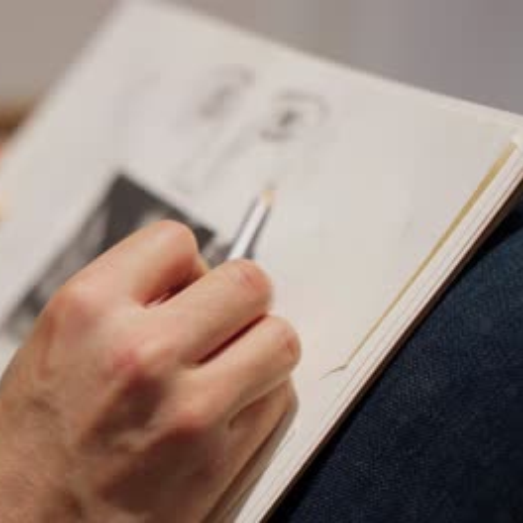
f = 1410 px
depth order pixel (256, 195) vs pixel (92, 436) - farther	pixel (256, 195)
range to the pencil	58 cm
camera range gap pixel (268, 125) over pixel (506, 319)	11 cm
